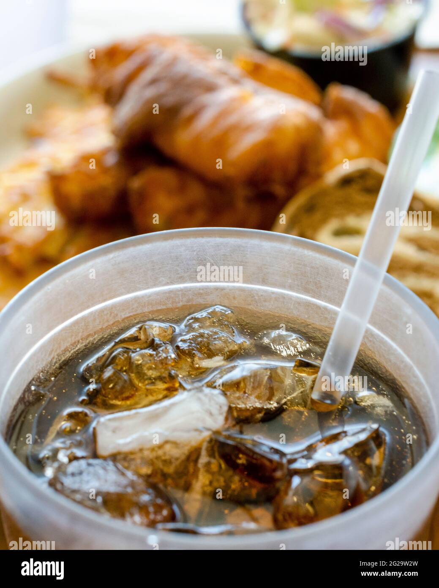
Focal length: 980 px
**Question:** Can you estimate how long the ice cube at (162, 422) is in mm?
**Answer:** 27

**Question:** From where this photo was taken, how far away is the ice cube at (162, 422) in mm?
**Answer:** 195

